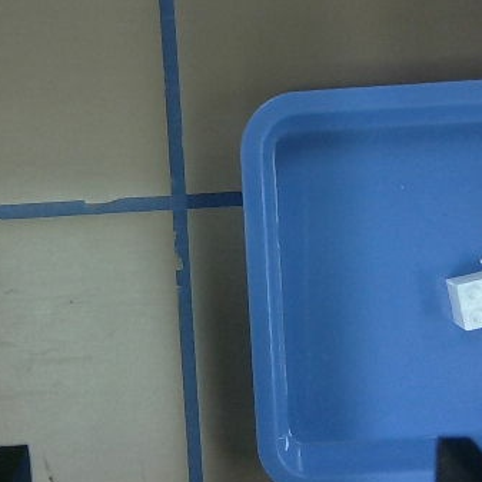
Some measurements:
Along the gripper's own axes, the tray at (384, 193) is offset from the fingertips by 12.5 centimetres right, 4.1 centimetres up and 29.6 centimetres forward.
